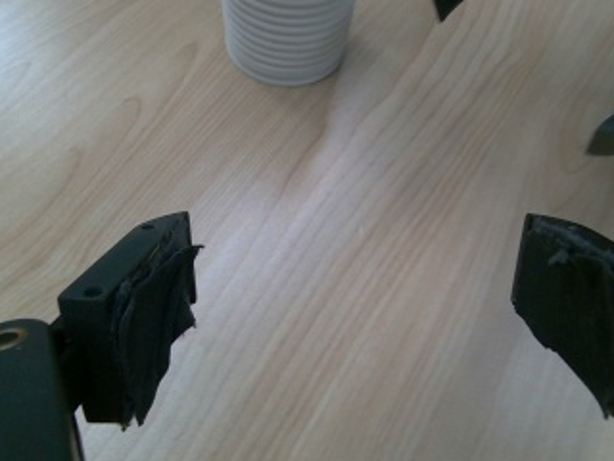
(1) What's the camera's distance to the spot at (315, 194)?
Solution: 8.5 inches.
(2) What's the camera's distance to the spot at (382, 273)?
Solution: 7.9 inches.
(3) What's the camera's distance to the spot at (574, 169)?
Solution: 9.3 inches.
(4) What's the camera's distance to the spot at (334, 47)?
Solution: 9.1 inches.
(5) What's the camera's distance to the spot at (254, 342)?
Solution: 7.2 inches.
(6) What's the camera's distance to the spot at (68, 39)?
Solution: 9.5 inches.
